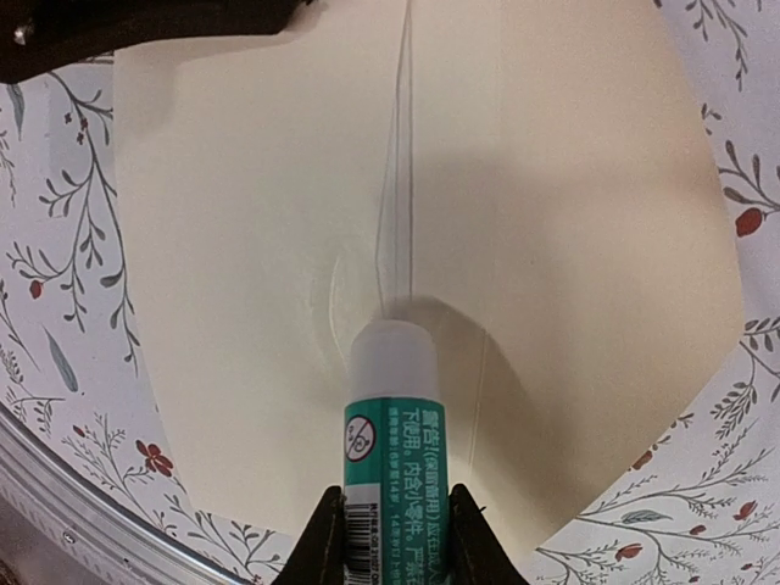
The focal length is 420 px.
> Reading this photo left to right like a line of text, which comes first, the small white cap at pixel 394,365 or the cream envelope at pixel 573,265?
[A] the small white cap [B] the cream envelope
[A] the small white cap
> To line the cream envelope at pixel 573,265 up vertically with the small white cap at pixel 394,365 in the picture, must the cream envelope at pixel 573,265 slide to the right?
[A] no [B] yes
[A] no
